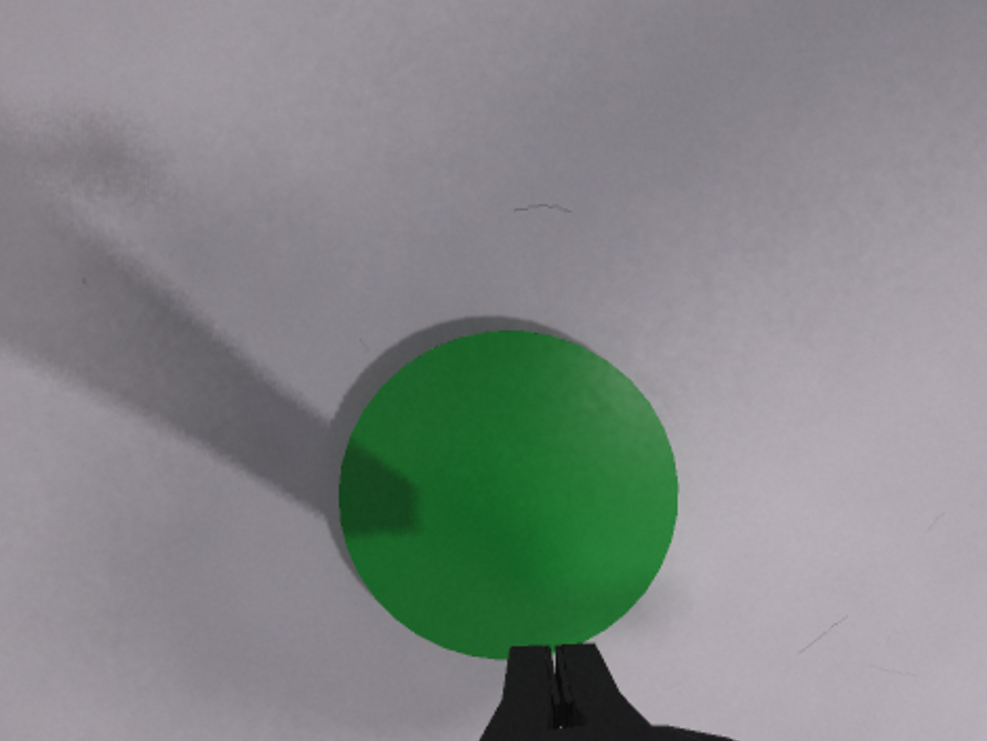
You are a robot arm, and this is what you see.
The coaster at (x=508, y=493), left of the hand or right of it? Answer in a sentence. Relative to the gripper, the coaster at (x=508, y=493) is on the left.
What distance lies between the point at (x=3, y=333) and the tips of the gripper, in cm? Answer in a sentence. The gap from the gripper tips to the point at (x=3, y=333) is around 16.7 centimeters.
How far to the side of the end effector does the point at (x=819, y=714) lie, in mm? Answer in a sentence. I need to move sideways to line up with the point at (x=819, y=714), and the move is 83 millimeters to the right.
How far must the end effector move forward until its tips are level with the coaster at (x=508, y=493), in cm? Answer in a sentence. The fingertips would draw even with the coaster at (x=508, y=493) after a forward move of 3.3 centimeters.
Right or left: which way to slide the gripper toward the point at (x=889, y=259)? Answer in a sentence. The side of the gripper that the point at (x=889, y=259) is on is the right.
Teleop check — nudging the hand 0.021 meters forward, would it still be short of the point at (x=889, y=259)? Yes.
